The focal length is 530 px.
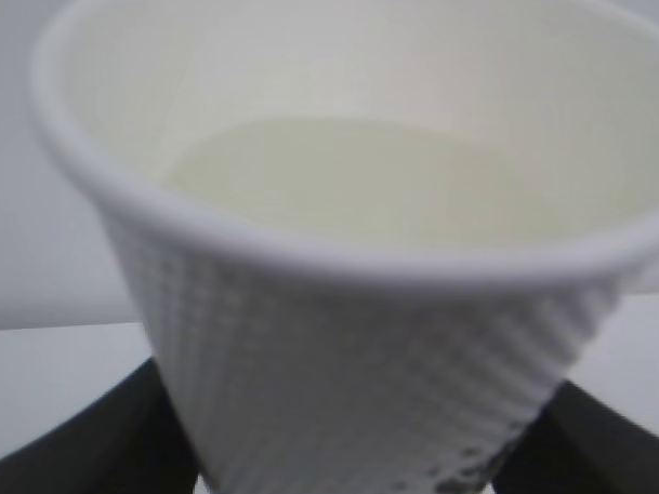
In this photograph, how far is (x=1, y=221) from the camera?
12.39 inches

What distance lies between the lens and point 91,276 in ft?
1.145

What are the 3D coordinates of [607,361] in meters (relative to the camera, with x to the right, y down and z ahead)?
(0.174, 0.072, 0.338)

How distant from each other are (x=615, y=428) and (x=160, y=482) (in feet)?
0.234

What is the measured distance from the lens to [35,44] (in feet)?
0.801

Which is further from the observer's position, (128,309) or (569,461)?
(128,309)

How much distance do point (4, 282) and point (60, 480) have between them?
0.326 metres

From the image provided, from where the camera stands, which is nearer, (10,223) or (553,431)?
(553,431)

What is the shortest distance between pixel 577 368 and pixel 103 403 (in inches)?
12.32

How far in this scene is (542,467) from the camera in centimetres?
8.5

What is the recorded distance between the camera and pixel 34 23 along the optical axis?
0.249 m

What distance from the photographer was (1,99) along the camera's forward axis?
0.885 ft

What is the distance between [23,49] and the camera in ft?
0.839

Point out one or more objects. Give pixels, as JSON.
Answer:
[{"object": "water", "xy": [344, 182]}]

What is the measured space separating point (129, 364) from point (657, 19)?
35.7 centimetres

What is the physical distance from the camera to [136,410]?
85 millimetres

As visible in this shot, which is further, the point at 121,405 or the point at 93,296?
the point at 93,296

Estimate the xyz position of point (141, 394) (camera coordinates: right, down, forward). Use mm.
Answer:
(-31, 24, 89)
